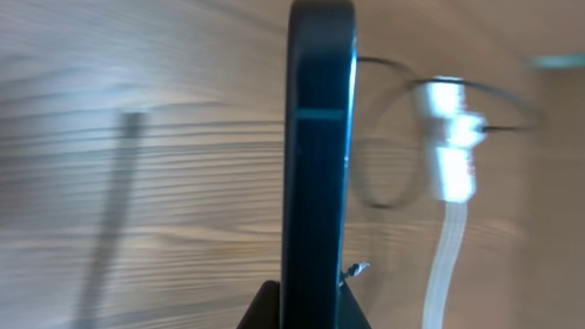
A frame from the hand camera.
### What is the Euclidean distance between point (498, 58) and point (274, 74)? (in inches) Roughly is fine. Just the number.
23

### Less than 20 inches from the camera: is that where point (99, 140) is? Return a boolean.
True

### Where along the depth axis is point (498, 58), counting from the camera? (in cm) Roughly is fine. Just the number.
77

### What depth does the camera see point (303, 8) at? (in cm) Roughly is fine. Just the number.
6

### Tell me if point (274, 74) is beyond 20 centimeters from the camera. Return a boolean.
True

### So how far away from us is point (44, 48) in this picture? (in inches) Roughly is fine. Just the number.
10

